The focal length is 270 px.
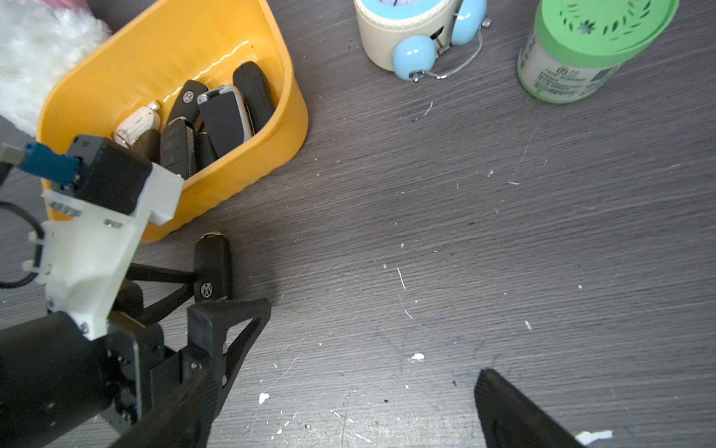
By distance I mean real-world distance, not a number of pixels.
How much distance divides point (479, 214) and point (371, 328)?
4.71 inches

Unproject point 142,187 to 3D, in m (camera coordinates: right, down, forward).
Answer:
(-0.116, -0.018, 0.143)

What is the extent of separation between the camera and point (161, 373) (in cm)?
13.9

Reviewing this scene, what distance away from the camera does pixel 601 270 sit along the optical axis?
0.184 meters

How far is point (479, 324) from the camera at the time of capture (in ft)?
0.648

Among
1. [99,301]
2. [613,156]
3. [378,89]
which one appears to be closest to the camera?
[99,301]

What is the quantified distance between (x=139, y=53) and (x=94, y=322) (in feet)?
0.749

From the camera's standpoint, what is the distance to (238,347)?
6.75 inches

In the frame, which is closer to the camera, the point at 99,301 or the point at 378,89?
the point at 99,301

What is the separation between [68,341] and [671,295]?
34.6 cm

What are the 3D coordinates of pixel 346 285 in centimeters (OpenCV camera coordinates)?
(-1.0, 4.8, 22.7)

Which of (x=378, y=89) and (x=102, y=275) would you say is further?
(x=378, y=89)

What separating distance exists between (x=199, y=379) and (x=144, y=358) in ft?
0.258

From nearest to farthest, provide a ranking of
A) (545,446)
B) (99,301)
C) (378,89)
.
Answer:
(545,446) < (99,301) < (378,89)

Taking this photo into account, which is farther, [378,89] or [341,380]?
[378,89]

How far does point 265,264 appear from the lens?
0.248m

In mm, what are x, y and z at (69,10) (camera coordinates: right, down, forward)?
(-277, -191, 254)

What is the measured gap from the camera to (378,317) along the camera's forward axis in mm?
216

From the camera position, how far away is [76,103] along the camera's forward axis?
0.248 m

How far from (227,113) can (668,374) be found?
14.49 inches

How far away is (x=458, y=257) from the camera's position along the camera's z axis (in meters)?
0.208

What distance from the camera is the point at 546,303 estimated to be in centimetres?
18.9

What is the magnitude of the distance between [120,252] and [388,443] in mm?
213
